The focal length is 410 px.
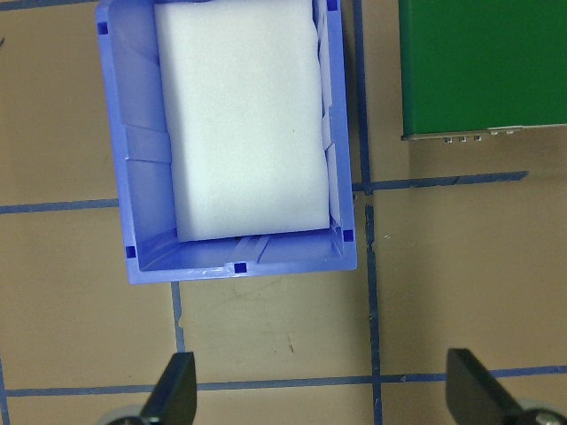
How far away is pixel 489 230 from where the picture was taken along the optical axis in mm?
472

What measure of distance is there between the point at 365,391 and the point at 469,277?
0.187 metres

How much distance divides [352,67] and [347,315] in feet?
0.945

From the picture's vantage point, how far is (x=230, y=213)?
0.446m

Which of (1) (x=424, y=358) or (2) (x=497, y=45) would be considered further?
(1) (x=424, y=358)

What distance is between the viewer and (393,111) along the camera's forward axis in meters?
0.462

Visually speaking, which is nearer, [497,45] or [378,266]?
[497,45]

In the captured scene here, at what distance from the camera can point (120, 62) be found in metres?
0.352

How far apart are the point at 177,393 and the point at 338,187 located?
248mm

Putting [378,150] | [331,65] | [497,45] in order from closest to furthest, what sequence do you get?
[331,65] < [497,45] < [378,150]

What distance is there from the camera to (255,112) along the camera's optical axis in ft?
1.427

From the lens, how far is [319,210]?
442mm

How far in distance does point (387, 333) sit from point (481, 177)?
0.212m

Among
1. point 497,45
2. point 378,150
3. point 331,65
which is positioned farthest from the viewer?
point 378,150

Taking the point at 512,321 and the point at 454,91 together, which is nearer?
the point at 454,91

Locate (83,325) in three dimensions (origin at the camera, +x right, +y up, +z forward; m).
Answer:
(-0.253, -0.140, 0.510)

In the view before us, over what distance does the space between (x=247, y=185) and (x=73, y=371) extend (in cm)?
33.2

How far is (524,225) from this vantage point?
46.9 centimetres

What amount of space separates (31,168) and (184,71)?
0.229 m

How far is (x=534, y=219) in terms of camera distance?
468 mm

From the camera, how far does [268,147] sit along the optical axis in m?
0.438

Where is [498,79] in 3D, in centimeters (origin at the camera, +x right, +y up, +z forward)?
(19.9, 12.6, 38.5)

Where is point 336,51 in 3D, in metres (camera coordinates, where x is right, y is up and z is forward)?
(0.040, 0.130, 0.330)
